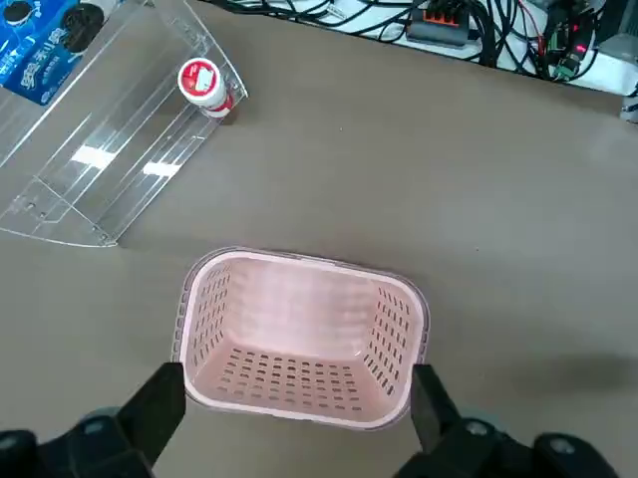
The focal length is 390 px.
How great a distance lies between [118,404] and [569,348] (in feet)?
2.549

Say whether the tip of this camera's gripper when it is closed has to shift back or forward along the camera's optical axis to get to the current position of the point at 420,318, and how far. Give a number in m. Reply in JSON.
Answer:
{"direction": "forward", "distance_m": 0.314}

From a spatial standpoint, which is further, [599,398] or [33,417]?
[599,398]

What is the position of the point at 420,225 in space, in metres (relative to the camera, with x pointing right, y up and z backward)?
(0.165, 0.031, -0.642)

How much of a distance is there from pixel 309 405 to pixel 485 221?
41.1 centimetres

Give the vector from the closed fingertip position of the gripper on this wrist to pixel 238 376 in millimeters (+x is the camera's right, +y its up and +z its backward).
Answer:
(-105, -133, -379)

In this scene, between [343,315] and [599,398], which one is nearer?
[343,315]

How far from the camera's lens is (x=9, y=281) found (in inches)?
23.77

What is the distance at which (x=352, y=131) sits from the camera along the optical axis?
62.3 centimetres

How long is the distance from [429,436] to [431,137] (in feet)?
1.925

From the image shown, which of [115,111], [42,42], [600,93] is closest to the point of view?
[42,42]

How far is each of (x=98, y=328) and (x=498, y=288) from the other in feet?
2.190

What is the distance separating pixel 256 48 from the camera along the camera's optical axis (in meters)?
0.603

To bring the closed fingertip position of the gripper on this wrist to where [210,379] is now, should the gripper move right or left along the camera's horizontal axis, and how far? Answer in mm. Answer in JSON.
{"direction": "left", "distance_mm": 135}

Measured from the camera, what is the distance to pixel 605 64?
643 millimetres

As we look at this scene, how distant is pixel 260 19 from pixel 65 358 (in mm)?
625

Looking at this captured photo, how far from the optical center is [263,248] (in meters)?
0.627

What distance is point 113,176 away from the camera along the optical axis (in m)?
0.599

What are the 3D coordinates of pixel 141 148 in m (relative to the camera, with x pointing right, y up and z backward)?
(-0.279, 0.149, -0.598)

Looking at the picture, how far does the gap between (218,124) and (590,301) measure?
0.699m

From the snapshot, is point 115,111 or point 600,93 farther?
point 600,93

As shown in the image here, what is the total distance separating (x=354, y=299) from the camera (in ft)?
2.089

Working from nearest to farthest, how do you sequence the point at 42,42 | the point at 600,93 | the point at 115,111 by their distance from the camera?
the point at 42,42, the point at 115,111, the point at 600,93

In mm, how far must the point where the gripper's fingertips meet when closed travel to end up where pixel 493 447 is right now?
82

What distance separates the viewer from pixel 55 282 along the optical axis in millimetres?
609

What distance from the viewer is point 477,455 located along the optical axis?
0.282 ft

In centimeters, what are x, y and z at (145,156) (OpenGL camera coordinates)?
(-27.4, 13.7, -60.0)
